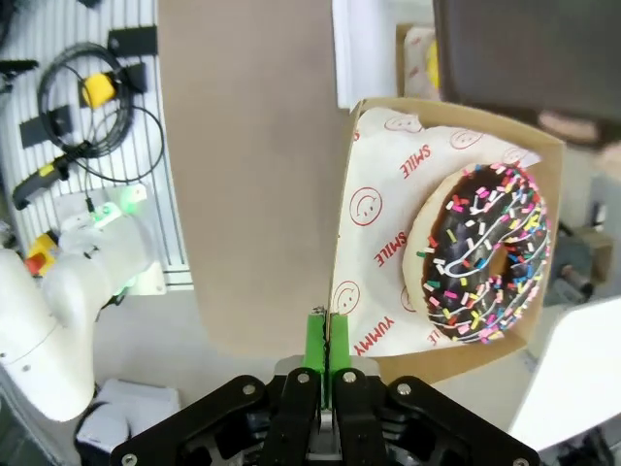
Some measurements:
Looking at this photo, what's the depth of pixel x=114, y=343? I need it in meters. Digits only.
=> 1.699
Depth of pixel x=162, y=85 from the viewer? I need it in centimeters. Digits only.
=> 42.9
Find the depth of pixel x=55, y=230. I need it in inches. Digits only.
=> 25.3
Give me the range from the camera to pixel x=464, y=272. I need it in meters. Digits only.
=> 0.162
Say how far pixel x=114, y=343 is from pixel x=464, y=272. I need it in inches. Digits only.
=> 79.1
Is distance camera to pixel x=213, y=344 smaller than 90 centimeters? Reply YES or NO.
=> YES
